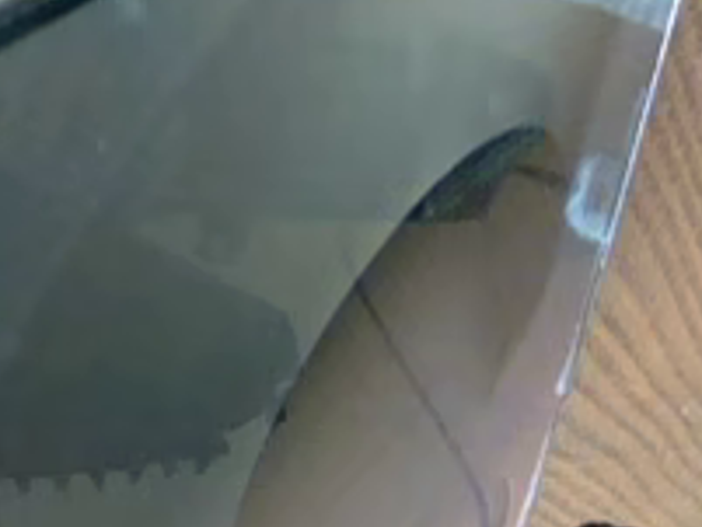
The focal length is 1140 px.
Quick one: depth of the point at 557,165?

Maybe 10.9 centimetres.

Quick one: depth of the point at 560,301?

Maybe 13.2 centimetres.

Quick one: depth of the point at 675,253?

Maybe 16.3 centimetres.

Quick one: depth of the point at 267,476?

Maybe 9.3 centimetres.

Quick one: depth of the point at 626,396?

Maybe 18.4 centimetres.

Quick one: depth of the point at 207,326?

Maybe 7.5 centimetres.

